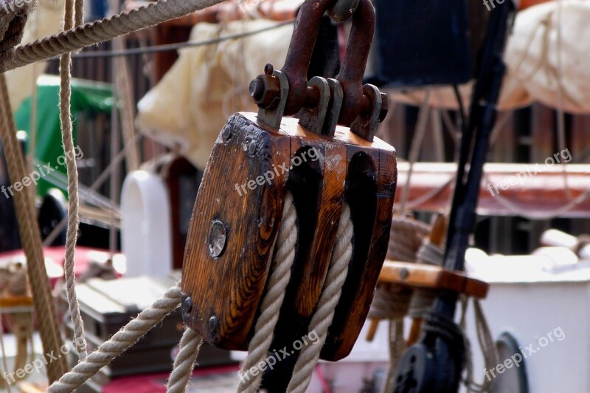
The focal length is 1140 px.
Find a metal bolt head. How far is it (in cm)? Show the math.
Pixel: (217, 238)
Edge pixels: (214, 257), (218, 220)
Size in pixels = √((218 - 214)² + (257 - 220)²) = 37 px
Physical size ≈ 3.6 cm
Depth = focal length · physical size / size in pixels = 1140 · 3.6 / 37 = 110.9 cm
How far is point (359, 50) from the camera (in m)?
1.107
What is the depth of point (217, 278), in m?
1.100
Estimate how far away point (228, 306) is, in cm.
108.0
